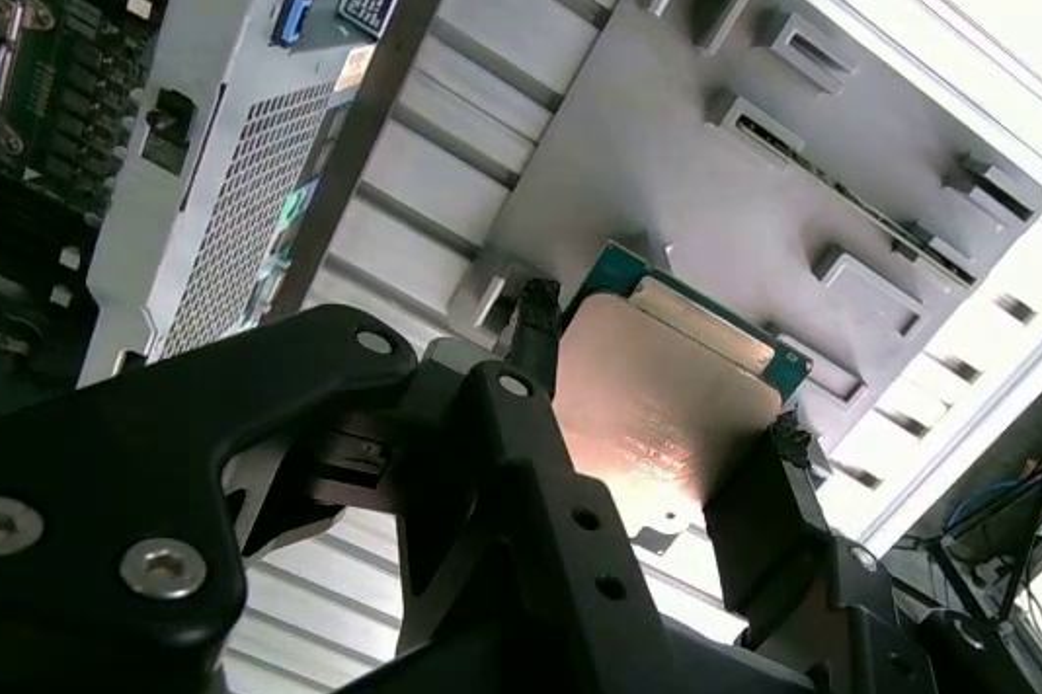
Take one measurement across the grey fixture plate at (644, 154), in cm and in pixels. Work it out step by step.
Actual size ~ 21.6 cm
Opposite edges: (553, 119), (934, 333)
Size in the image = sqrt((934 - 553)**2 + (333 - 119)**2) = 437 px
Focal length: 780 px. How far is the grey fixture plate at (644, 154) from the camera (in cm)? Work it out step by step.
Distance from the camera = focal length * actual size / size in the image = 780 * 21.6 / 437 = 38.6 cm
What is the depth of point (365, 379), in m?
0.10
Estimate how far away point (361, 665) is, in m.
0.52
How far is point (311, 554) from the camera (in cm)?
46.9
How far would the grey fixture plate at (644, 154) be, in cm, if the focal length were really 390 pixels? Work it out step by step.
Distance from the camera = focal length * actual size / size in the image = 390 * 21.6 / 437 = 19.3 cm
